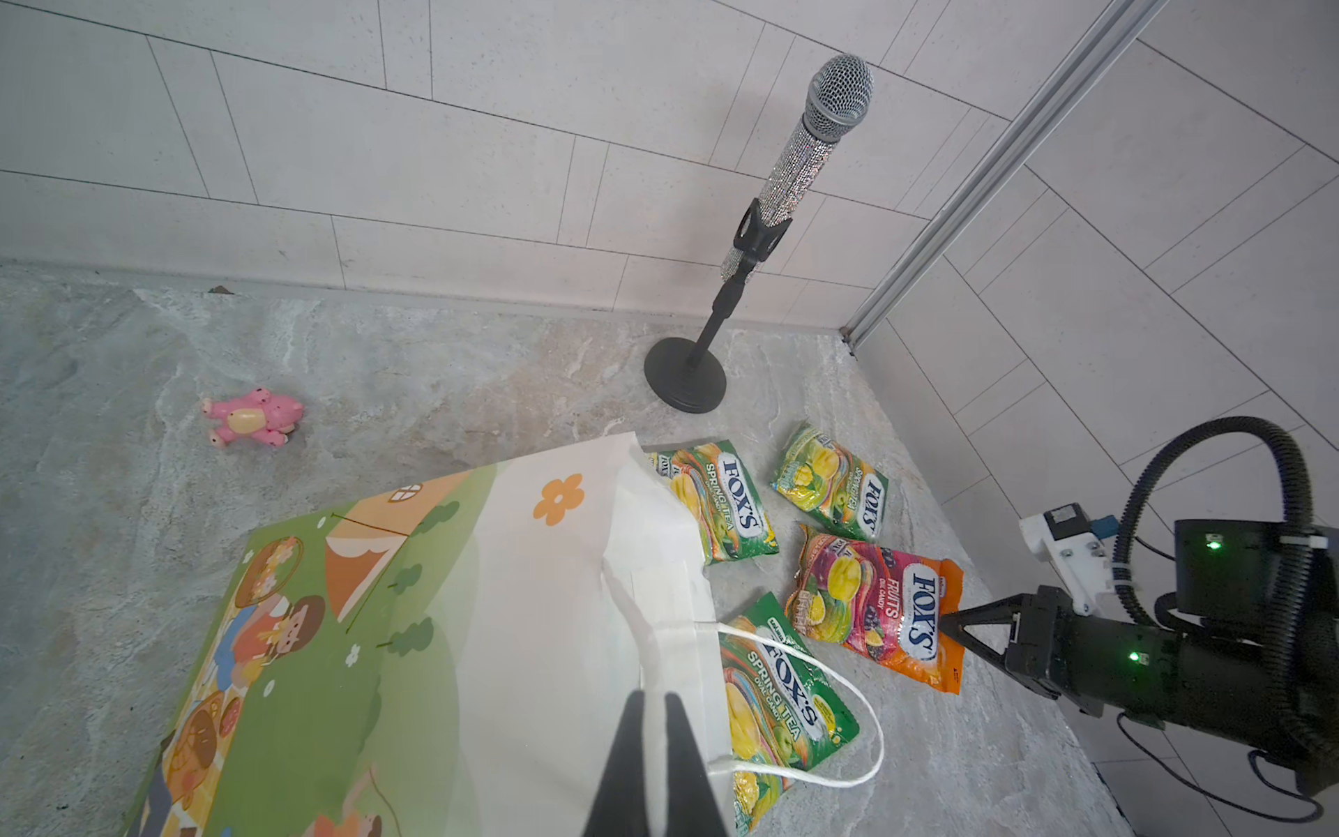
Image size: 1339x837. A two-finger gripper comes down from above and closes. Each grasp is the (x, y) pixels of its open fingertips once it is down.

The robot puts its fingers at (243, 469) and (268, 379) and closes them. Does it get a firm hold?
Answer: Yes

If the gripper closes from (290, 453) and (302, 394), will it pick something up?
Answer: No

